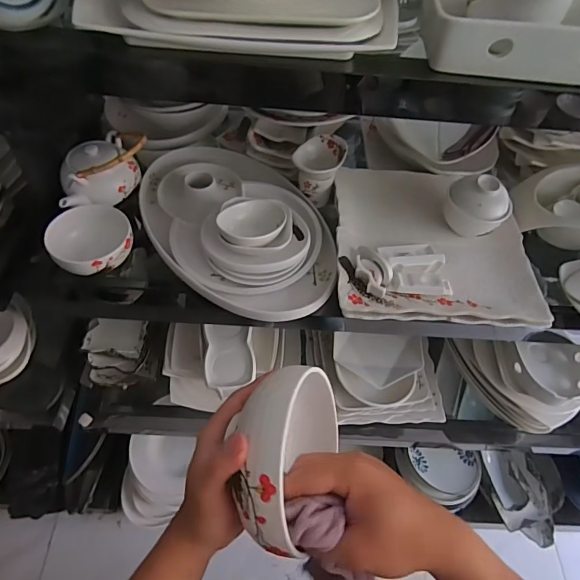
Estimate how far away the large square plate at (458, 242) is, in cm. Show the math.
Edge pixels: (337, 294), (543, 295)
Physical size ≈ 36.3 cm
Apparent size = √((543 − 337)² + (295 − 294)²) = 206 px
Focal length ≈ 420 px
Depth = focal length × physical size / apparent size = 420 × 36.3 / 206 = 74.0 cm
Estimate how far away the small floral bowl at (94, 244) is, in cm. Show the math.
Edge pixels: (43, 238), (133, 238)
Physical size ≈ 15.0 cm
Apparent size = 133 − 43 = 90 px
Depth = focal length × physical size / apparent size = 420 × 15.0 / 90 = 70.0 cm
